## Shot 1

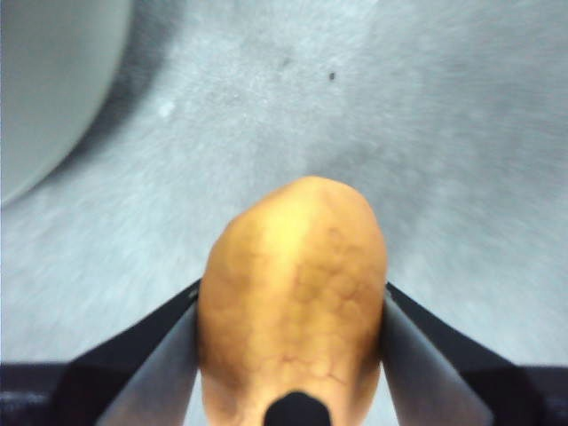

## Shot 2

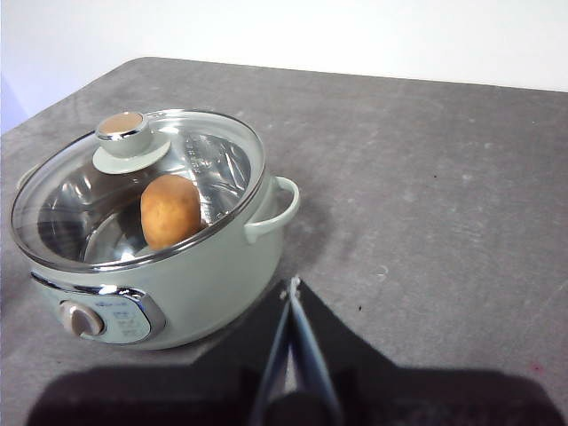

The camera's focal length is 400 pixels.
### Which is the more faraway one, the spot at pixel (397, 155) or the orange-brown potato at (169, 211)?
spot at pixel (397, 155)

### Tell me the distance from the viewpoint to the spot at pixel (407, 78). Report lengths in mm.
775

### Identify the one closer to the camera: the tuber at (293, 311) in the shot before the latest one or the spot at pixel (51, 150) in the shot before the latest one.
tuber at (293, 311) in the shot before the latest one

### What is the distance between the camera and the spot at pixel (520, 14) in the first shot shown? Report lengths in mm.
198

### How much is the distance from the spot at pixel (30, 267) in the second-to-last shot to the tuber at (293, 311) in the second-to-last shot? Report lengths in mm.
189

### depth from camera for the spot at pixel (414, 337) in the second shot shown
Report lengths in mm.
379

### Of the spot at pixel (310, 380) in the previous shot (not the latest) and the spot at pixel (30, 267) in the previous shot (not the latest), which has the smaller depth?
spot at pixel (310, 380) in the previous shot (not the latest)

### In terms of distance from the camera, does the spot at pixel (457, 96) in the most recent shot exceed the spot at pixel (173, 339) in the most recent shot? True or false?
True.

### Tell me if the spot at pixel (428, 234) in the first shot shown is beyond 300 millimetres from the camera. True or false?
False.

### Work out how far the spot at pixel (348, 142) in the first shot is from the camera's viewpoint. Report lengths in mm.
206

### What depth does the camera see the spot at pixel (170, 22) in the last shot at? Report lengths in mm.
939

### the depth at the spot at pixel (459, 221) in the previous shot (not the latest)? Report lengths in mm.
204

